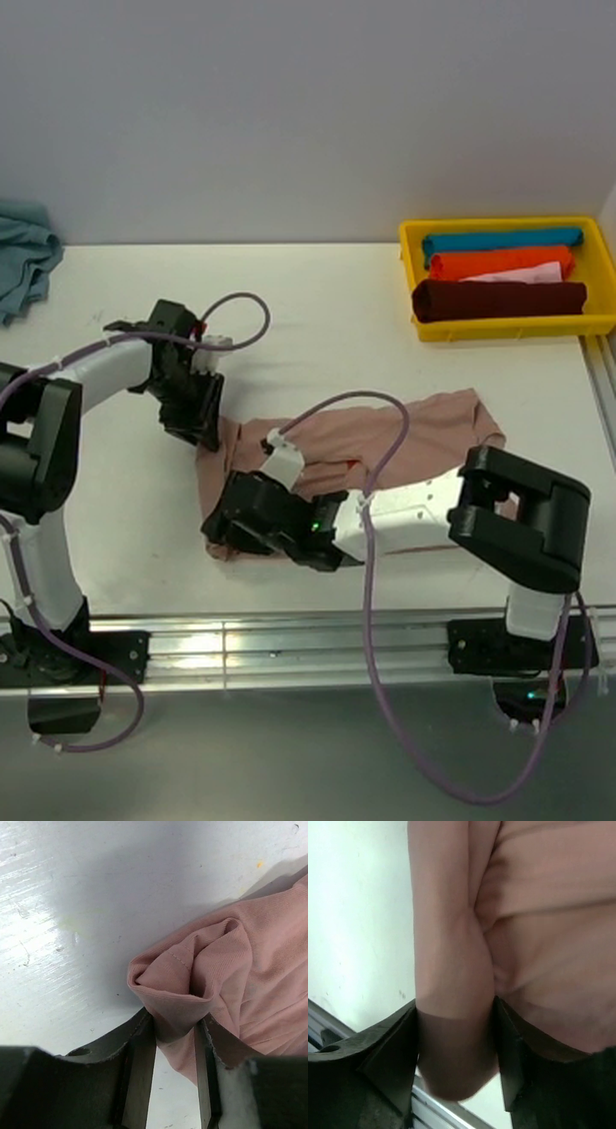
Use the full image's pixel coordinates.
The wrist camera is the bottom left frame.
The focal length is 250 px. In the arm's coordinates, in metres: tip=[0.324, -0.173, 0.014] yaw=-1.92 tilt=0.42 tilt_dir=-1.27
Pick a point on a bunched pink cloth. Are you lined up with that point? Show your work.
Bunched pink cloth: at (193, 980)
Going straight down, the gripper lands at: (175, 1006)
Gap right in the picture ≈ 0.008 m
Gap up in the picture ≈ 0.021 m
Picture right, in the arm's axes = (cos(yaw), sin(yaw)) = (cos(-1.92), sin(-1.92)) = (-0.342, -0.940)
Picture up, in the arm's axes = (-sin(yaw), cos(yaw)) = (0.940, -0.342)
Move = gap right × picture right + gap up × picture up = 0.008 × (-0.342, -0.940) + 0.021 × (0.940, -0.342) = (0.017, -0.015) m
New position = tip + move = (0.324, -0.173) + (0.017, -0.015) = (0.341, -0.188) m
Length of the move = √(0.017² + (-0.015)²) = 0.023 m
Lined up (within 0.02 m)? 0.023 ≥ 0.02, so no
